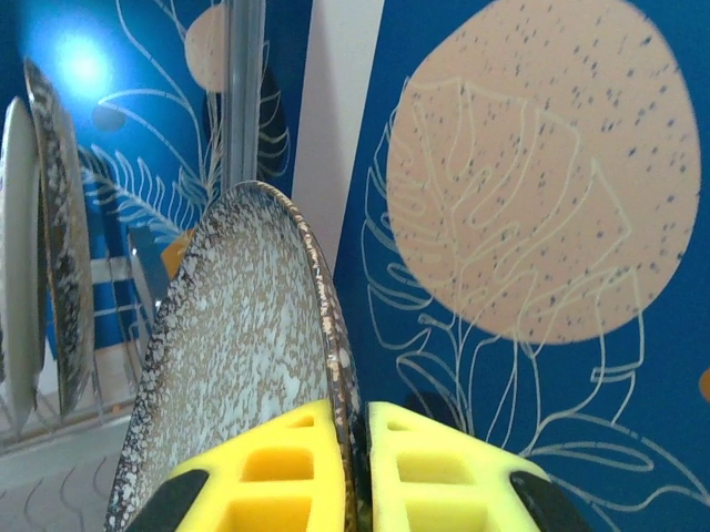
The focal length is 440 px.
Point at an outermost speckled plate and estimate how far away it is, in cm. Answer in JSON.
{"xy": [62, 191], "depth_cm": 24.7}
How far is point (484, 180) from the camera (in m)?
0.314
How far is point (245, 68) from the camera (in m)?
0.542
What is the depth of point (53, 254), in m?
0.238
